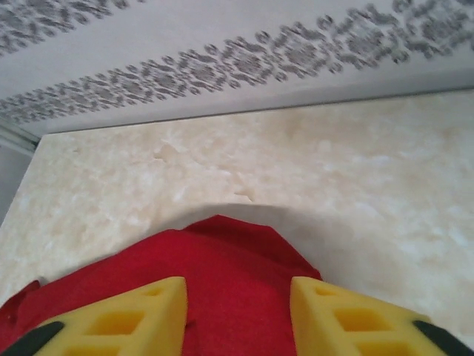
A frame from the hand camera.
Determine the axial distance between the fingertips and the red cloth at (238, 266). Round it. 14 cm
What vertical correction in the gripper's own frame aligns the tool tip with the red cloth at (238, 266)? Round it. 12 cm down
